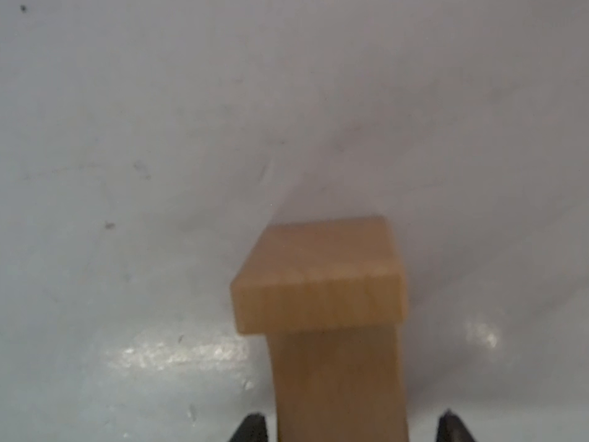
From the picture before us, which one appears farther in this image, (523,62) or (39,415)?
(39,415)

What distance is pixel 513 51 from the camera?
0.08 metres

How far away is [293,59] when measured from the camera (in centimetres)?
8.8

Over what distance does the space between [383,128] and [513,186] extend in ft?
0.11

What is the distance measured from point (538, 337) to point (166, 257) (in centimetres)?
9.2

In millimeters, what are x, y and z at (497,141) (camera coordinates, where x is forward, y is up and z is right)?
(86, 17, 45)

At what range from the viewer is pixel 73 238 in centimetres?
10.4

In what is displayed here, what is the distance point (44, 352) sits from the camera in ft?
0.37

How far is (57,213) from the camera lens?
0.10 m

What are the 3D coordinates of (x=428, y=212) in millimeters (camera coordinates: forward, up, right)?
(93, 2, 31)

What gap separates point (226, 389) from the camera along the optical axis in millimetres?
112

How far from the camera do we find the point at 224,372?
4.36 inches

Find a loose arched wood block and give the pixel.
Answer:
(322, 286)

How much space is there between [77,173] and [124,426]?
0.06 meters

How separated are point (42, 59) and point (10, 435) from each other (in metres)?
0.09

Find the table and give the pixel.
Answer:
(27,171)

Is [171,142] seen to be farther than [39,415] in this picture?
No

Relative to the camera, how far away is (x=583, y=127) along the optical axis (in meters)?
0.08
